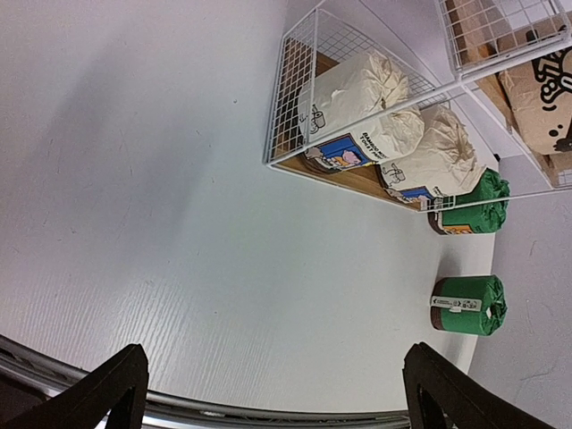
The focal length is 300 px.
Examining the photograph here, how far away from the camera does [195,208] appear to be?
0.306 metres

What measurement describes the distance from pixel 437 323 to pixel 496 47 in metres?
0.507

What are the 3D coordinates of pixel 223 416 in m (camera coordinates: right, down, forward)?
(-0.062, 0.241, 0.294)

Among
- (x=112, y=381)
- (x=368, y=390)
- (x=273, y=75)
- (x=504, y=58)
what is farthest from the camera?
(x=368, y=390)

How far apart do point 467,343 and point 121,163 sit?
30.78 inches

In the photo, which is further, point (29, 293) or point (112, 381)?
point (29, 293)

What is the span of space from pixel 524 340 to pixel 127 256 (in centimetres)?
84.8

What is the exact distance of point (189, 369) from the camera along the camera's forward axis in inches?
11.12

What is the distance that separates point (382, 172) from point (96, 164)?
14.18 inches

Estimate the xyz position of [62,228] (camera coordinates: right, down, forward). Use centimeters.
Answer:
(-20.1, 1.8, 23.6)

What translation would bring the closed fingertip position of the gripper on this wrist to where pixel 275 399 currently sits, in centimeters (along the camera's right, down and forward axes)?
(-0.2, 18.4, 23.5)

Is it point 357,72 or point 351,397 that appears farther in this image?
point 351,397

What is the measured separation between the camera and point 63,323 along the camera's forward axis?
0.226 metres

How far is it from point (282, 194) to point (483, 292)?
38.1 cm

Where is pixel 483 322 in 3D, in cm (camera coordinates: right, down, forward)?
(34.7, 19.0, 40.9)

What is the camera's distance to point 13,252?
20.8 centimetres

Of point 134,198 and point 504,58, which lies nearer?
point 504,58

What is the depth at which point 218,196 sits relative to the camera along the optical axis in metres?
0.320

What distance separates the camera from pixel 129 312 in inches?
10.26

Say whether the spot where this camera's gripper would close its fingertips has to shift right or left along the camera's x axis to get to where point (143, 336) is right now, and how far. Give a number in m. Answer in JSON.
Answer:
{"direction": "left", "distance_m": 0.133}

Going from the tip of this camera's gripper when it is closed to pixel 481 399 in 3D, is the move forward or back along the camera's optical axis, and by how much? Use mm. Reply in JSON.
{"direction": "back", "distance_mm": 39}

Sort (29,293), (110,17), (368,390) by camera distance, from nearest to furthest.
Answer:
(29,293) → (110,17) → (368,390)

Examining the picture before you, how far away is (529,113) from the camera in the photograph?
15.7 cm

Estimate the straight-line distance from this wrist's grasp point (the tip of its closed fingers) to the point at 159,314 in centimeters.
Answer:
22.3

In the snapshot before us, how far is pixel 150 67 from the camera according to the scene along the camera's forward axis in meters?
0.290

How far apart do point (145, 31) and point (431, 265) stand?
1.898 ft

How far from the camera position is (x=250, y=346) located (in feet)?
1.052
